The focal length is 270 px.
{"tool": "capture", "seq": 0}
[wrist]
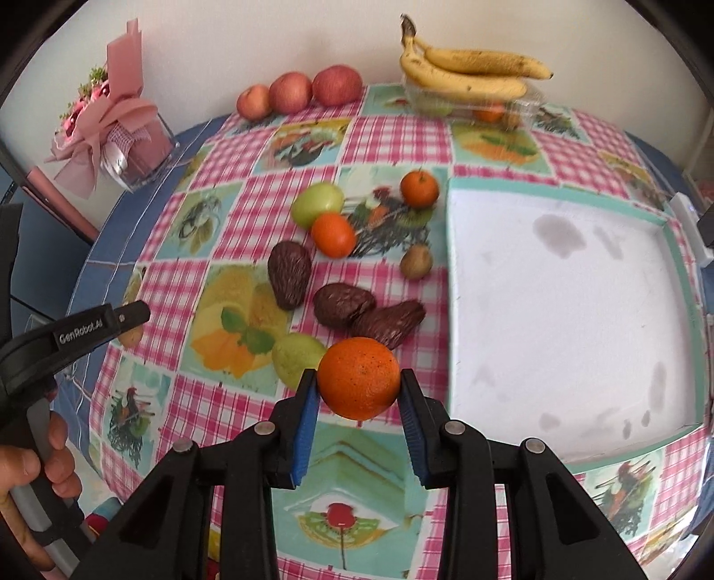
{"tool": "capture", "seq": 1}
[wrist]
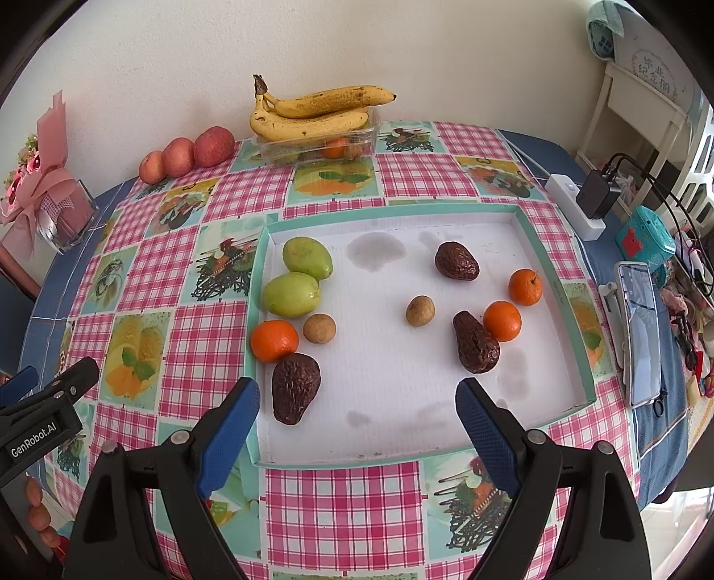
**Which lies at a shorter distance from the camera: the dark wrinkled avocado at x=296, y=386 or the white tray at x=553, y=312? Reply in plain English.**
Measured from the camera, the closer of the dark wrinkled avocado at x=296, y=386 and the white tray at x=553, y=312 is the dark wrinkled avocado.

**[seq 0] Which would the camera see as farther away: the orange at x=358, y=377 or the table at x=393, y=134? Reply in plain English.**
Of the orange at x=358, y=377 and the table at x=393, y=134, the more distant from the viewpoint is the table.

